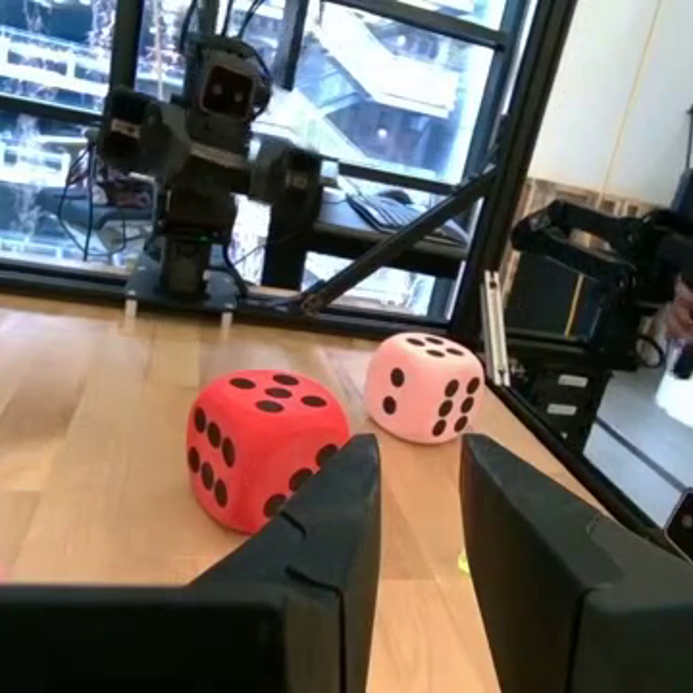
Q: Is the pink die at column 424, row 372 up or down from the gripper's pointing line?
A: down
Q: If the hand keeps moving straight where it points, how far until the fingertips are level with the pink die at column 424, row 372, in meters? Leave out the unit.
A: 0.332
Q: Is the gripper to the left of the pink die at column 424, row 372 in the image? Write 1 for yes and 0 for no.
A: 1
